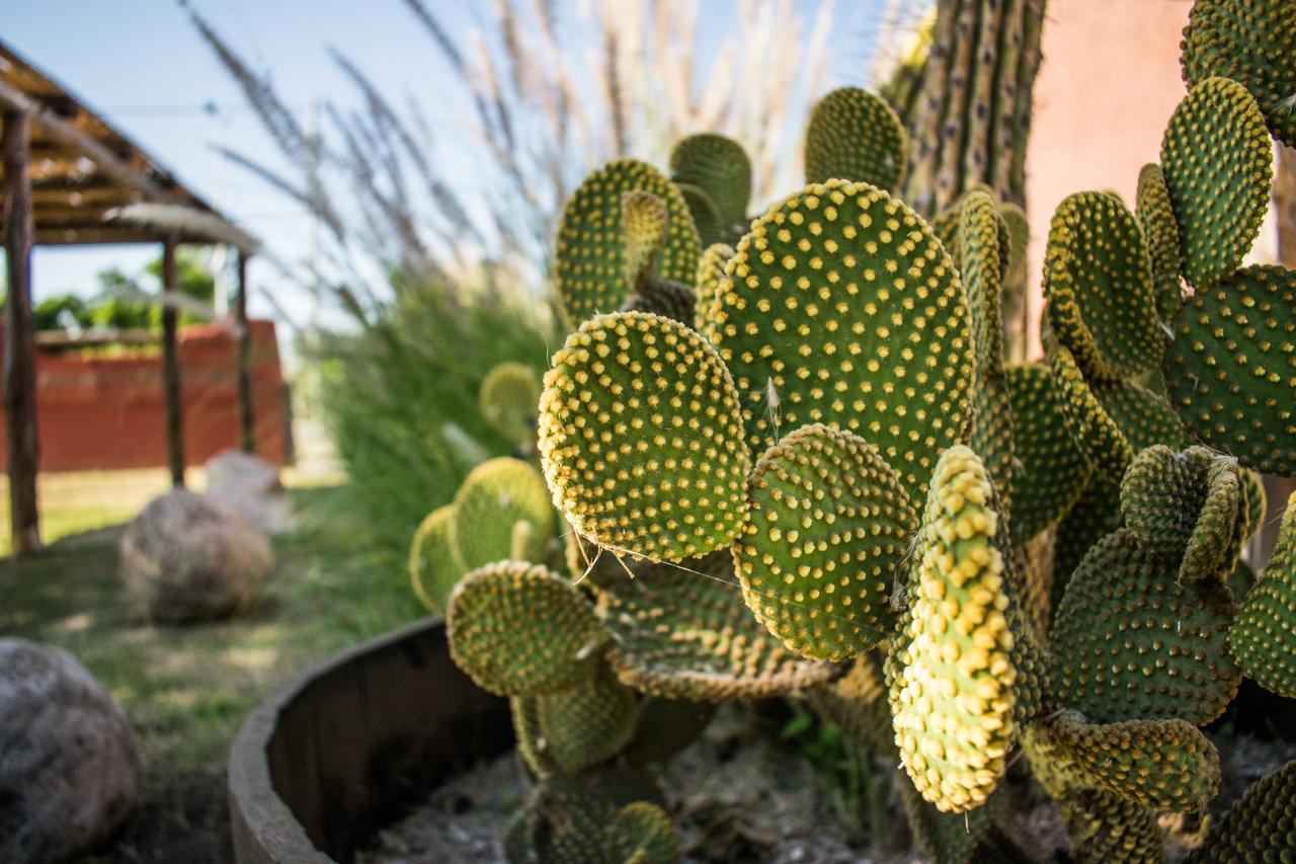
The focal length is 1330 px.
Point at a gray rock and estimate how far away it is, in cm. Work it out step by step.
Position in the image: (192, 559)
Edge pixels: (122, 555), (272, 563)
Span in pixels = sqrt((272 - 122)**2 + (563 - 555)**2) = 150 px
True span ~ 47.0 cm
Depth = focal length * true span / span in pixels = 1330 * 47.0 / 150 = 416.7 cm
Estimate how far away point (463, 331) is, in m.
3.26
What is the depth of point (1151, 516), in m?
1.62
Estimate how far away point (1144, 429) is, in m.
1.79
